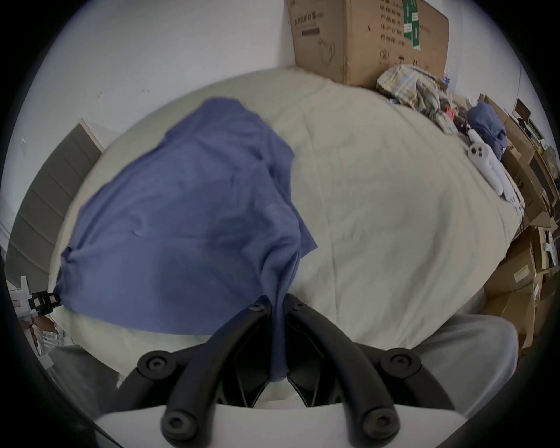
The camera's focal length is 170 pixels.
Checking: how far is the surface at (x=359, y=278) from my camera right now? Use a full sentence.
The estimated depth of the surface at (x=359, y=278) from the camera is 12.7 cm.

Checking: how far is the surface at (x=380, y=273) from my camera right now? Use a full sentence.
The estimated depth of the surface at (x=380, y=273) from the camera is 12.5 cm.

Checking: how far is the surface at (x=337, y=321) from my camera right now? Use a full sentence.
The estimated depth of the surface at (x=337, y=321) from the camera is 11.5 cm.

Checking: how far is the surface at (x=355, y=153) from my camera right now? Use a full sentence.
The estimated depth of the surface at (x=355, y=153) from the camera is 19.9 cm.

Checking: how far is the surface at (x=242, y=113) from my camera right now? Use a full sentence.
The estimated depth of the surface at (x=242, y=113) from the camera is 27.8 cm.

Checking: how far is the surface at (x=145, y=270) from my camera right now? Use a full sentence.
The estimated depth of the surface at (x=145, y=270) from the camera is 15.2 cm.

